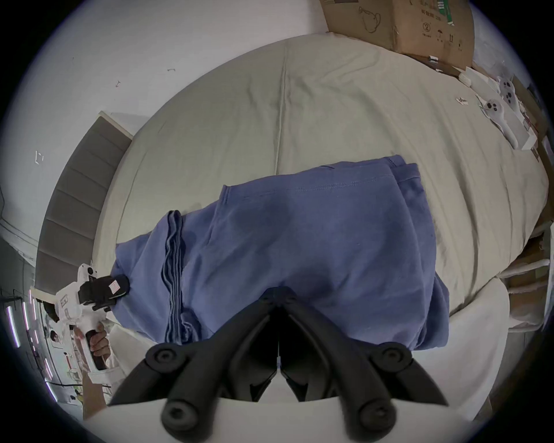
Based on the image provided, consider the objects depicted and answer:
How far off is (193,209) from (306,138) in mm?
179

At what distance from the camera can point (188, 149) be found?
11.05 inches

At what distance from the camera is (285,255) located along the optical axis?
126 mm

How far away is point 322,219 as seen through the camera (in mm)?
125

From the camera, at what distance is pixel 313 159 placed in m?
0.171

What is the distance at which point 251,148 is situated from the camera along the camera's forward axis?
21.1 cm

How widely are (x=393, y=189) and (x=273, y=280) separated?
0.121 metres

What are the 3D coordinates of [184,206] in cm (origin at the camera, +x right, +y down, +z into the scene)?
(-13.9, -2.4, 22.1)

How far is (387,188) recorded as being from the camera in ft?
0.369

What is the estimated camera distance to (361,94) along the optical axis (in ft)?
0.606

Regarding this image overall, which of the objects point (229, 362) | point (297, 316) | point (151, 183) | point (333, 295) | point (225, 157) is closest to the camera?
point (229, 362)

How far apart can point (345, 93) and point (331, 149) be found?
137mm

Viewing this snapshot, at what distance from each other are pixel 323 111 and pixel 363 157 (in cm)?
10.1

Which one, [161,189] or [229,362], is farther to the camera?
[161,189]

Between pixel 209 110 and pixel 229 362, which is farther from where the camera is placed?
pixel 209 110

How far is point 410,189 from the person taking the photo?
0.370 ft

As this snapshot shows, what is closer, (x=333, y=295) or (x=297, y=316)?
(x=297, y=316)

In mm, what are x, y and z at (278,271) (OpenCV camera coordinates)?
(1, 39, 124)

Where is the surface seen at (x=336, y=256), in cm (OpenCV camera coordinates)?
(4.3, 2.5, 11.2)

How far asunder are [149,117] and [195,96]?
2.344ft

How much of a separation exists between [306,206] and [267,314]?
0.088 metres

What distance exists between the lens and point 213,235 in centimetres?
15.6

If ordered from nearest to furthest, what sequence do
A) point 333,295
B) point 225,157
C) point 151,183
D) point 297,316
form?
point 297,316 < point 333,295 < point 225,157 < point 151,183
